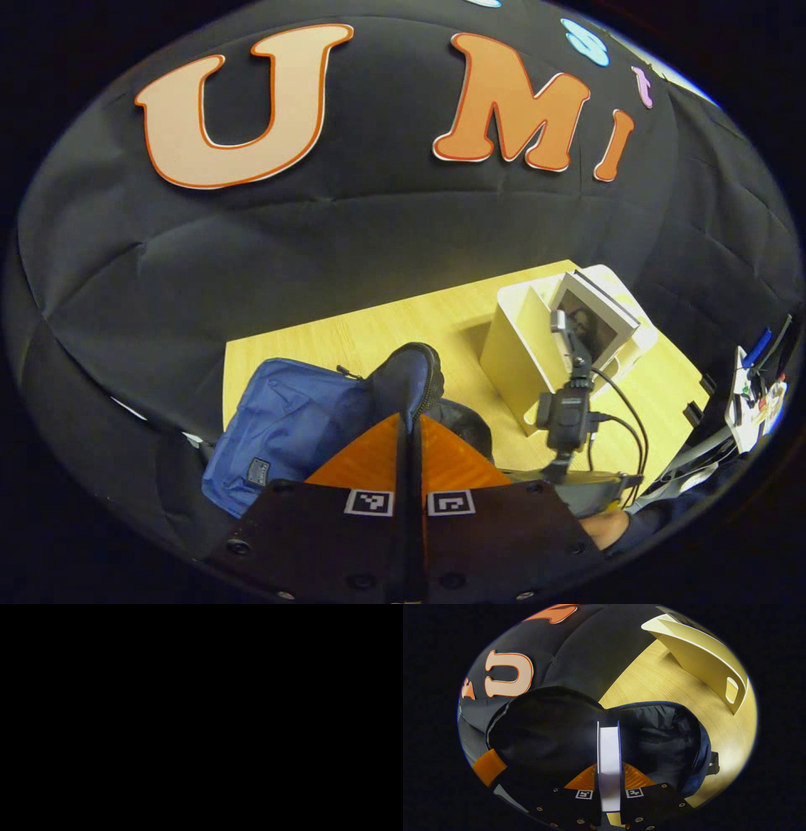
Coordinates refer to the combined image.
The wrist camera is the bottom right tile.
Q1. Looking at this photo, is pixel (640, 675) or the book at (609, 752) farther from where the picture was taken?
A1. Pixel (640, 675)

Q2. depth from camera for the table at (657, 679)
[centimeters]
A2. 27.1 cm

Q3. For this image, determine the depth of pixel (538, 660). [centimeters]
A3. 24.5 cm

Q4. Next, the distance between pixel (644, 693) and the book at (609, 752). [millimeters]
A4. 273 mm

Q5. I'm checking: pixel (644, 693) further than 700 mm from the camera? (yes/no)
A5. No

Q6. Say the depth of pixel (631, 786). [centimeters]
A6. 7.1 cm

